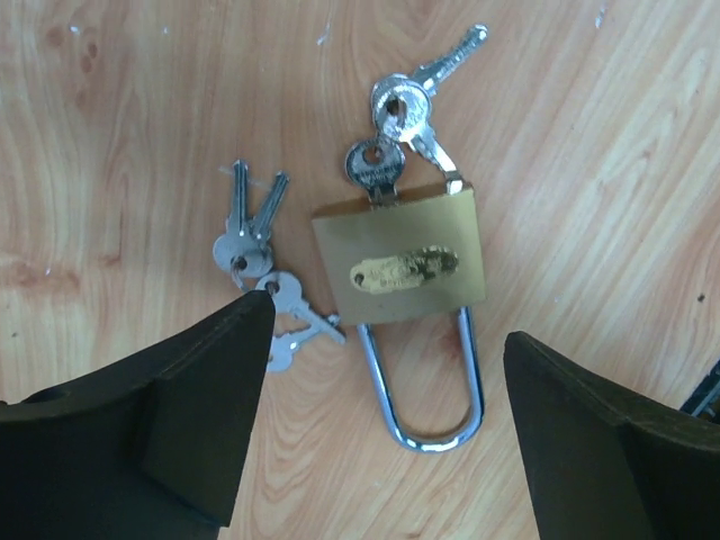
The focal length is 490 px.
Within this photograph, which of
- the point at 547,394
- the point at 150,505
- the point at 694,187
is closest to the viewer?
the point at 150,505

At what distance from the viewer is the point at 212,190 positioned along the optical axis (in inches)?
7.01

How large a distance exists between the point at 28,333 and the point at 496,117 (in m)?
0.207

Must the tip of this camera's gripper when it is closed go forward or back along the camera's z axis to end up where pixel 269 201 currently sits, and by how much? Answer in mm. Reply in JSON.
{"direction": "forward", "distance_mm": 28}

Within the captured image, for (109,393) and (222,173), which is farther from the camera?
(222,173)

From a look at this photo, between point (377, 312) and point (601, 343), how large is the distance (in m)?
0.100

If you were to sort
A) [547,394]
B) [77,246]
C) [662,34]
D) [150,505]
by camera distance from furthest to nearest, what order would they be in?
[77,246] > [662,34] > [547,394] > [150,505]

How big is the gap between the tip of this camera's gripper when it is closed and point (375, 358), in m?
0.059

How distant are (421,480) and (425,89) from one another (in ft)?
0.612

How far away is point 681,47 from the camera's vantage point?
0.150m

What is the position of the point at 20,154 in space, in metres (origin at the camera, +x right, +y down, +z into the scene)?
(-0.119, -0.040, 0.175)

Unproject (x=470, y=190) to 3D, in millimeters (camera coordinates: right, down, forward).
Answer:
(37, -27, 162)

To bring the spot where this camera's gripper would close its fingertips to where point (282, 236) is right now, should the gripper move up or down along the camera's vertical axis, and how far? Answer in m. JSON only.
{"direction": "up", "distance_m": 0.033}

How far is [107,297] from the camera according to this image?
20.1 cm

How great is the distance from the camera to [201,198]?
180 millimetres

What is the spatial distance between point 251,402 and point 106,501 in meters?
0.068

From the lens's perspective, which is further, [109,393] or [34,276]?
[34,276]

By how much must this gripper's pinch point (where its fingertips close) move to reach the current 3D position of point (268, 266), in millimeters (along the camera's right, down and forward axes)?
(-41, -21, 39)

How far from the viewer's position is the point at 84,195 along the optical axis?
18.1 centimetres

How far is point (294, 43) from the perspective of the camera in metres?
0.155

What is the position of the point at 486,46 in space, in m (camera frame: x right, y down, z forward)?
(0.040, -0.071, 0.153)

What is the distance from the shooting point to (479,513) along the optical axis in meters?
0.253

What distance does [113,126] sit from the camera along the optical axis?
0.555ft

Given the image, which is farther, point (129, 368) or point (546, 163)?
point (546, 163)

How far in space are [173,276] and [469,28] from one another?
140mm

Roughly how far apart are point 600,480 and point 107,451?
0.077 m

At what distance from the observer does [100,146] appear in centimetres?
17.3
